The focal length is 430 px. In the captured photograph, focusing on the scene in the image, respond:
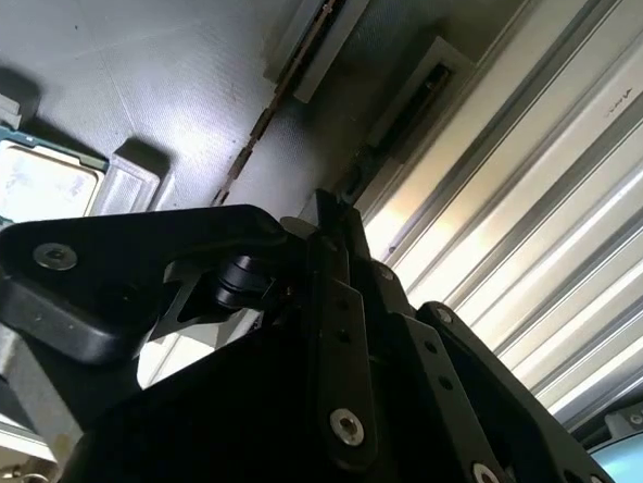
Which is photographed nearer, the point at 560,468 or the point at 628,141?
the point at 560,468

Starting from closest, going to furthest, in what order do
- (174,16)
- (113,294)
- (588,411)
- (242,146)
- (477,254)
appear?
(113,294), (174,16), (242,146), (477,254), (588,411)

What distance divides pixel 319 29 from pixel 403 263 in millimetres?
103

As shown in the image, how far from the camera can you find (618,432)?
22.7 cm

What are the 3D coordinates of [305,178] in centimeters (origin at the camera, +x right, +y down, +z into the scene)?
(-0.6, -2.3, 15.8)

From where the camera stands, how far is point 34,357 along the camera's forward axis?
64 millimetres

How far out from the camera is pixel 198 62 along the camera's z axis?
5.36 inches

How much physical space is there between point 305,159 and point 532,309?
0.436ft

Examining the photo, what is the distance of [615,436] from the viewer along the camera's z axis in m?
0.225

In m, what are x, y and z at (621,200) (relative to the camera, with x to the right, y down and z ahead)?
(0.124, -0.017, 0.178)

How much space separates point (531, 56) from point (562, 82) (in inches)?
0.63

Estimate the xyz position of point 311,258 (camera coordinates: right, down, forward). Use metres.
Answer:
(-0.003, 0.004, 0.110)

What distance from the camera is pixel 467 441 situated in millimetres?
69

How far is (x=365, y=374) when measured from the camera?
7.5cm

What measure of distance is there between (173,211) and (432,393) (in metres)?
0.066

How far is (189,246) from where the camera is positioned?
3.53 inches

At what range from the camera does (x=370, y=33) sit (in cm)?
13.6

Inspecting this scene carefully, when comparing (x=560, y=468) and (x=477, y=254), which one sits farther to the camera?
(x=477, y=254)

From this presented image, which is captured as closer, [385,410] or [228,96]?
[385,410]

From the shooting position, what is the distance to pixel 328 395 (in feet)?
0.218

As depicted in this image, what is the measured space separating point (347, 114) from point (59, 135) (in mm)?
100

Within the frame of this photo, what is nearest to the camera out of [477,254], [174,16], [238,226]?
[238,226]

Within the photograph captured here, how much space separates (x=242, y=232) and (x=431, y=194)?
3.75 inches
